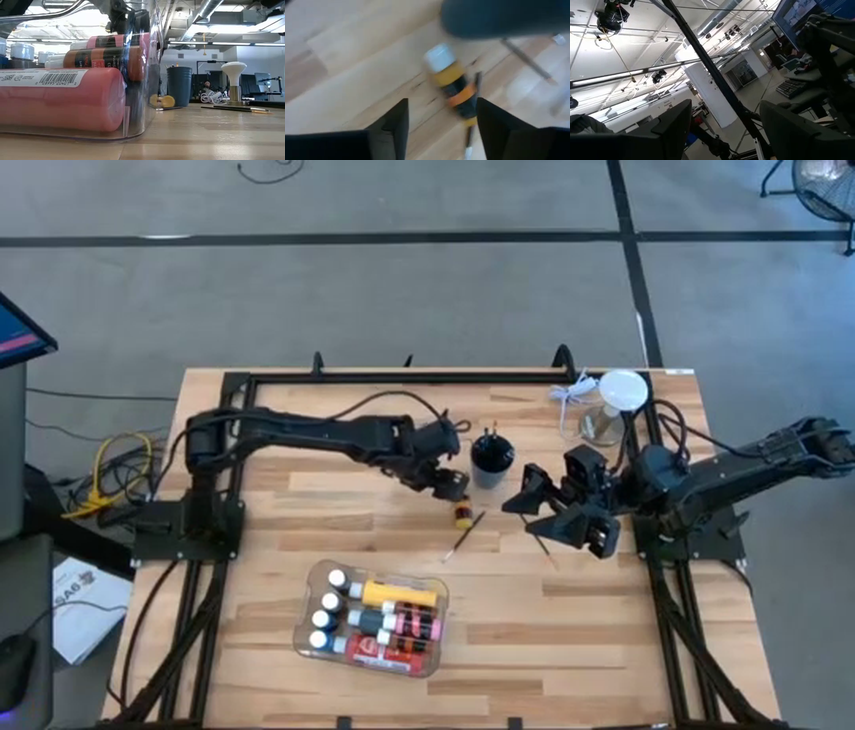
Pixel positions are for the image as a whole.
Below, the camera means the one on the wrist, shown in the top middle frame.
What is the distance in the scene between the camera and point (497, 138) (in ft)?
0.239

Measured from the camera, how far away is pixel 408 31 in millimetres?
157

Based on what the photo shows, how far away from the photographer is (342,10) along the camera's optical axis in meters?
0.132

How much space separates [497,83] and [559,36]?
0.163 m

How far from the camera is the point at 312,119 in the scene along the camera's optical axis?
0.434 ft

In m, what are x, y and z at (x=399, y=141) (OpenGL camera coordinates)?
(-0.016, -0.033, -0.077)

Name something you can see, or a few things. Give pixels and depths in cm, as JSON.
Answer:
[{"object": "small yellow paint bottle", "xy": [452, 84], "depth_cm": 16.1}, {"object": "thin brush", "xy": [469, 137], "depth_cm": 20.4}]

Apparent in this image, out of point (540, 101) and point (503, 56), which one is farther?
point (540, 101)

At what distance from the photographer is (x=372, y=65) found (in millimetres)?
147

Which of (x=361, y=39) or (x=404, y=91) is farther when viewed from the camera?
(x=404, y=91)

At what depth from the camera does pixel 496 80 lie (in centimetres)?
21.1

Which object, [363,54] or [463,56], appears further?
[463,56]

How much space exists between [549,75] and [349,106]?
1.055ft

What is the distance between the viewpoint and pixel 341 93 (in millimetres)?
139

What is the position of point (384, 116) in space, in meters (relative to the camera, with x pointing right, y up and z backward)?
(-0.024, -0.019, -0.076)

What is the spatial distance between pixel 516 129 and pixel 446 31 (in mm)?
137

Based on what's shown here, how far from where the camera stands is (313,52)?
5.02 inches

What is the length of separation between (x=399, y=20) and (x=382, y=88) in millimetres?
75
